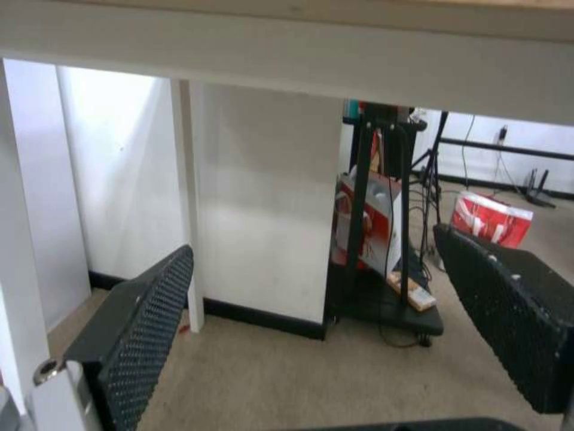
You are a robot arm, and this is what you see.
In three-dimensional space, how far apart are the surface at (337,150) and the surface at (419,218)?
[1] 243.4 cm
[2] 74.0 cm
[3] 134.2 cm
[3]
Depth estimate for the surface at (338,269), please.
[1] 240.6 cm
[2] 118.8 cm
[2]
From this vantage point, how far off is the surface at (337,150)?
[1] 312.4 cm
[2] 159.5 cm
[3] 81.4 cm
[3]
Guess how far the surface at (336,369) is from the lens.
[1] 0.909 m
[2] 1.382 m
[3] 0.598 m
[1]
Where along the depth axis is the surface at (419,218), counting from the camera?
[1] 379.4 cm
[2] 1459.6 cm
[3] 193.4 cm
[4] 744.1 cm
[3]
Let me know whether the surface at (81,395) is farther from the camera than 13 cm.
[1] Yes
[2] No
[2]
